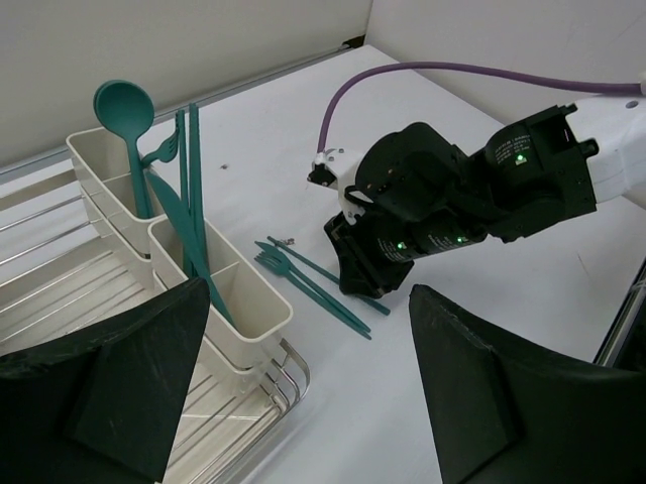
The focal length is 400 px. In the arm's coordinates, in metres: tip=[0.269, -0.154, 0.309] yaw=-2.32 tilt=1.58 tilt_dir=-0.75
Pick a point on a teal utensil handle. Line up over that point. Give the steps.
Teal utensil handle: pixel (142, 201)
Spot straight below the gripper: (272, 461)
Error right in the image ≈ -0.133 m
Error up in the image ≈ 0.163 m
Image right, in the arm's axes = (cos(yaw), sin(yaw)) = (cos(-2.32), sin(-2.32)) = (-0.681, -0.732)
Image up, in the arm's axes = (-sin(yaw), cos(yaw)) = (0.732, -0.681)
Move = error right · image right + error up · image up = -0.133 · (-0.681, -0.732) + 0.163 · (0.732, -0.681) = (0.210, -0.014) m
Goal = tip + move = (0.269, -0.154) + (0.210, -0.014) = (0.479, -0.168) m
Distance to move = √(0.210² + (-0.014)²) = 0.210 m
Lined up before the move (within 0.02 m)? 0.210 ≥ 0.02, so no
